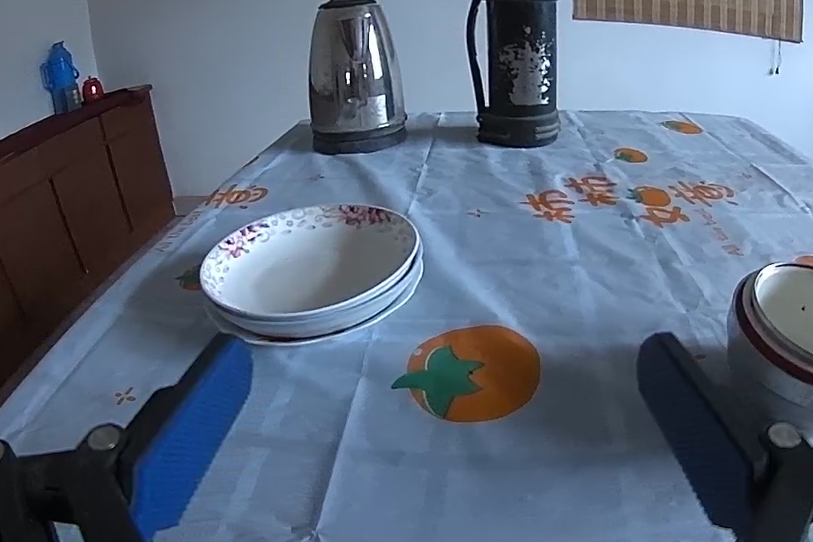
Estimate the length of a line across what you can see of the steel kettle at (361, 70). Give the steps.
Real span ≈ 14.4 cm
Opposite edges: (309, 75), (399, 68)
Span in pixels = √((399 - 309)² + (75 - 68)²) = 90 px
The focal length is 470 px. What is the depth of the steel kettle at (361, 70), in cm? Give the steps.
Distance = focal length × real span / span in pixels = 470 × 14.4 / 90 = 75.2 cm
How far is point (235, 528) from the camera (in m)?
0.185
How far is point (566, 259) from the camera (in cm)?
41.4
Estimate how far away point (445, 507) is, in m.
0.205
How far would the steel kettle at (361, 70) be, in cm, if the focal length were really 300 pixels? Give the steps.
Distance = focal length × real span / span in pixels = 300 × 14.4 / 90 = 48.0 cm
